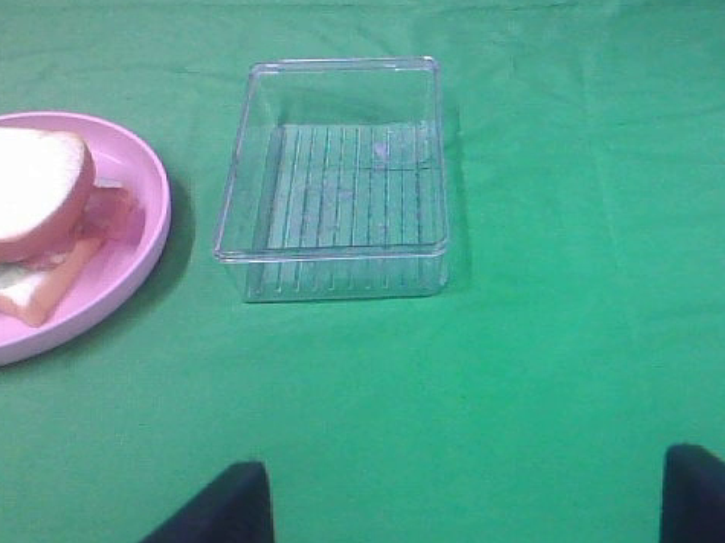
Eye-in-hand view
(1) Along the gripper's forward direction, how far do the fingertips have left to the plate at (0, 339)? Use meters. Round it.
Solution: Approx. 0.30 meters.
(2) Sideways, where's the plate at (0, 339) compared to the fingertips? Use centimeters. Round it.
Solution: Best guess: 25 centimeters to the left.
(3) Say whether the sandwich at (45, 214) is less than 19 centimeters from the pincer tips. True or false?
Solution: false
